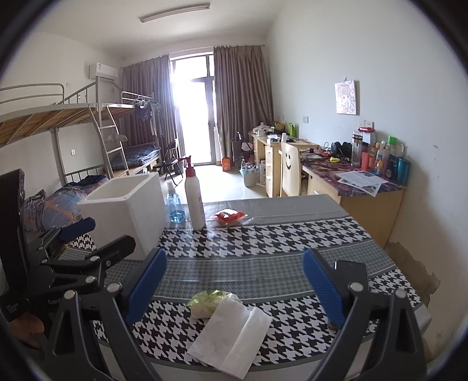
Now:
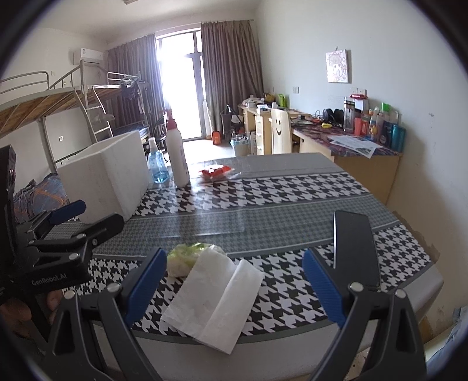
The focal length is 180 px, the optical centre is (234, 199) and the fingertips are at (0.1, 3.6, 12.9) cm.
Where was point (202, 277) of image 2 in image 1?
[221, 321]
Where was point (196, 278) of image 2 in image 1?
[217, 321]
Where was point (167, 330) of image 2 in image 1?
[191, 361]
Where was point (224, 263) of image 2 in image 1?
[240, 310]
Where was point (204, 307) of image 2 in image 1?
[223, 343]
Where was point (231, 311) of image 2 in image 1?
[245, 348]
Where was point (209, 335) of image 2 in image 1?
[228, 366]
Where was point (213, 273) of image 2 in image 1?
[230, 317]
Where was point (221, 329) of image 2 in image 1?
[237, 361]
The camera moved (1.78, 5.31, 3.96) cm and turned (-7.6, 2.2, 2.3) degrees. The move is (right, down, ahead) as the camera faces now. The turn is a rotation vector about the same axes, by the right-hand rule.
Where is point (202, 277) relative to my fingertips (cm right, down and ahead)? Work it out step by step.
Same point in image 1: (221, 321)
Lens distortion: too large to triangulate
Estimated depth ≈ 19.6 cm
Right of the camera ≈ -3.8 cm
Down from the camera ≈ 9.2 cm
From the fingertips = (right, down, depth) − fingertips = (-3.8, 9.2, 19.6) − (0.1, 3.6, 12.9) = (-3.9, 5.6, 6.7) cm
Between the fingers? no
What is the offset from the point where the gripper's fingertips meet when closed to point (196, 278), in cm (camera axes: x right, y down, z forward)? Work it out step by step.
Same point in image 1: (217, 321)
Lens distortion: noticeable, but triangulation still works here
Without the rotation = (217, 321) rotated by (7.6, -2.2, -2.3) degrees = (216, 290)
Parallax in x = 216 − 196 = 20 px
Pixels from centre = 216 − 234 = -18 px
Depth = (focal length × move right − pixels from centre × move ahead) ÷ parallax = (180 × 1.78 − (-18) × 3.96) ÷ 20 = (320.4 − (-71.28)) ÷ 20 = 391.68 ÷ 20 = 19.6 cm
Right of the camera ≈ -4.4 cm
Down from the camera ≈ 9.4 cm
From the fingertips = (right, down, depth) − fingertips = (-4.4, 9.4, 19.6) − (0.1, 3.6, 12.9) = (-4.5, 5.8, 6.7) cm
Between the fingers? no
